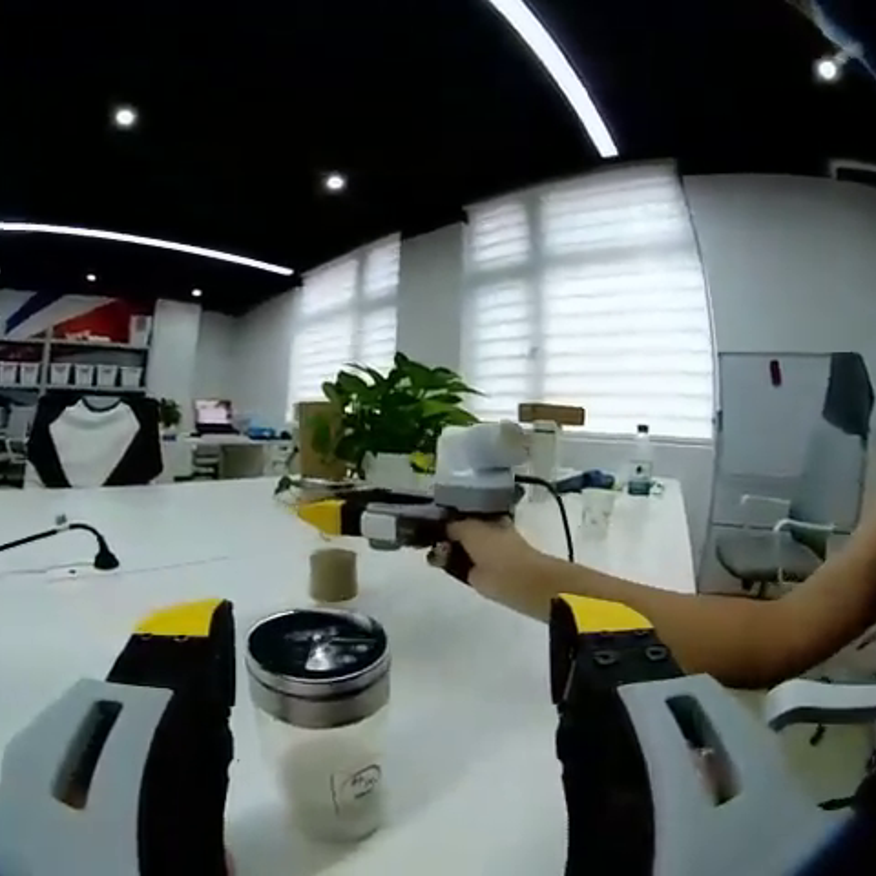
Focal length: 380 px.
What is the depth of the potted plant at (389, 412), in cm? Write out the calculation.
Physical size ≈ 29.4 cm
Endpoints: (345, 461), (431, 367)
Apparent size = √((431 − 345)² + (461 − 367)²) = 127 px
Distance = focal length × physical size / apparent size = 380 × 29.4 / 127 = 88.0 cm
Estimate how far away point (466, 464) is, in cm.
29.2
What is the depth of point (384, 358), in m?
3.240
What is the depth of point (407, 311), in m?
3.018
